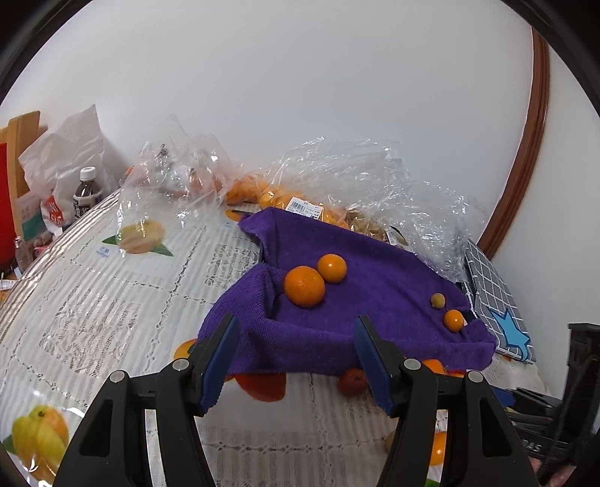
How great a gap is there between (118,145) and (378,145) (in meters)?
0.56

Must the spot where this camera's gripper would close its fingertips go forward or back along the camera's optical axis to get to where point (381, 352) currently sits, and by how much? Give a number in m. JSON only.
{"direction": "back", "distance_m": 0.048}

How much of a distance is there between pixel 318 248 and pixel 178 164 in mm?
233

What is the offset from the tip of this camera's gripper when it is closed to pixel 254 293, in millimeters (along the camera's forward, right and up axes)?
(37, -31, 10)

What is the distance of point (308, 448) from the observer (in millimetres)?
114

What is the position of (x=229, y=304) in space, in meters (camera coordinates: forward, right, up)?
(0.159, -0.049, -0.031)

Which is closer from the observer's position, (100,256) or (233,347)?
(233,347)

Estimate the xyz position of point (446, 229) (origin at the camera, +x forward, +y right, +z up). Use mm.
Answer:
(382, 294, 62)

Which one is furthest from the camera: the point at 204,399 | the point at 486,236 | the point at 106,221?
the point at 486,236

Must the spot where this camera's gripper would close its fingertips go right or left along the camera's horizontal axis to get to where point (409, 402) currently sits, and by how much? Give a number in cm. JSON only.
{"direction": "right", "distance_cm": 3.5}

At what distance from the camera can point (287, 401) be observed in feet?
0.47

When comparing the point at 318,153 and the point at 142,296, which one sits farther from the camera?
the point at 318,153

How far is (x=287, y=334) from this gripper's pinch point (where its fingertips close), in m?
0.03

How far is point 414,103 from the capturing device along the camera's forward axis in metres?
0.39

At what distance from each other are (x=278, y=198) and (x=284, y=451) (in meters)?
0.36

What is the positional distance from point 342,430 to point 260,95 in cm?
51.8

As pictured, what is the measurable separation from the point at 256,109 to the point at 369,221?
1.032 feet

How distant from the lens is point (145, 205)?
22.0 centimetres

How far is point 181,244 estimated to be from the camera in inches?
9.42

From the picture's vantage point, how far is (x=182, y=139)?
221mm

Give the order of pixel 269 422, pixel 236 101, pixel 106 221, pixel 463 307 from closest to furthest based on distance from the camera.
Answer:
1. pixel 269 422
2. pixel 106 221
3. pixel 463 307
4. pixel 236 101

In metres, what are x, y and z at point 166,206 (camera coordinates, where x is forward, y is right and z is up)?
(0.246, -0.160, 0.067)

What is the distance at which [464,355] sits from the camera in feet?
0.67

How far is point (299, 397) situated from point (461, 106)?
69.4 cm

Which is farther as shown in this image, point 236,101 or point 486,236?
point 486,236

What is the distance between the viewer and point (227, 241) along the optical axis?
0.910ft

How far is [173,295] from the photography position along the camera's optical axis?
180 mm
